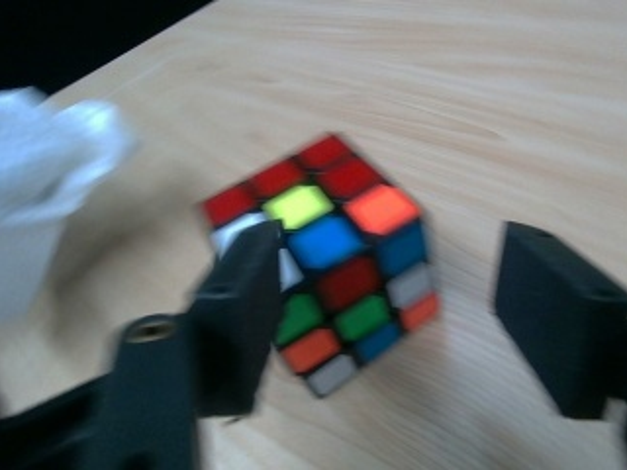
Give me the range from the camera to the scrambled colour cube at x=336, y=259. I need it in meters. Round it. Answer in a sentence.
The distance from the camera to the scrambled colour cube at x=336, y=259 is 0.11 meters.
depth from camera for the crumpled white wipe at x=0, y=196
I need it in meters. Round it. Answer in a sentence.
The z-distance from the camera to the crumpled white wipe at x=0, y=196 is 0.17 meters.
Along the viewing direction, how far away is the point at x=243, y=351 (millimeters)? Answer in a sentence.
Looking through the camera, the point at x=243, y=351 is about 72 millimeters away.
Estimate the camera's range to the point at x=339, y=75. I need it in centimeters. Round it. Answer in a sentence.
From the viewpoint of this photo, the point at x=339, y=75 is 30 centimeters away.
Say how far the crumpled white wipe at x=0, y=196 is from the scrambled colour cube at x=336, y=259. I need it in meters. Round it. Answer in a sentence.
The scrambled colour cube at x=336, y=259 lies at a distance from the crumpled white wipe at x=0, y=196 of about 0.14 meters.
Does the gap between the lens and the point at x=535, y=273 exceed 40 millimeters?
Yes
